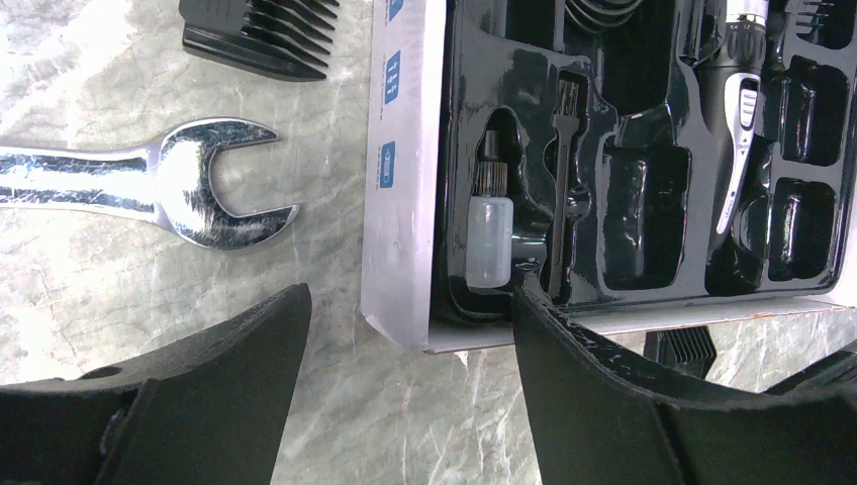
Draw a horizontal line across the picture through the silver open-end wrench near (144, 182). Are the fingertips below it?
yes
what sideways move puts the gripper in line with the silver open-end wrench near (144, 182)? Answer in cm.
8.8 cm to the left
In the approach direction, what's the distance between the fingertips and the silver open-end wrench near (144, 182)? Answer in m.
about 0.025 m
